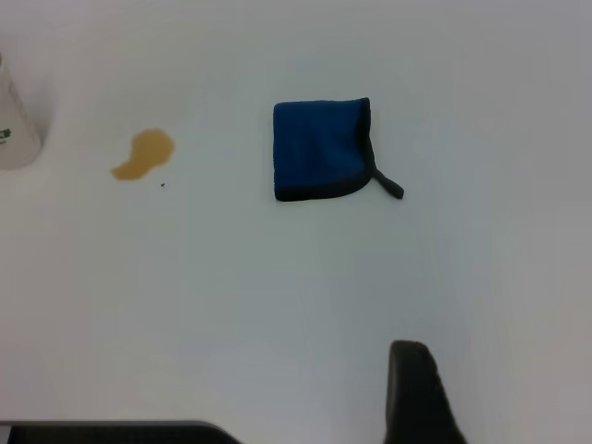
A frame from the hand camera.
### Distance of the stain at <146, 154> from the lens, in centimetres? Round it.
62 centimetres

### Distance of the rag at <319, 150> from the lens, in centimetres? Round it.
59 centimetres

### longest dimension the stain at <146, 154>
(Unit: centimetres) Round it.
8 centimetres

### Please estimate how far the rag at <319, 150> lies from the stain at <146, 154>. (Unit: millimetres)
190 millimetres

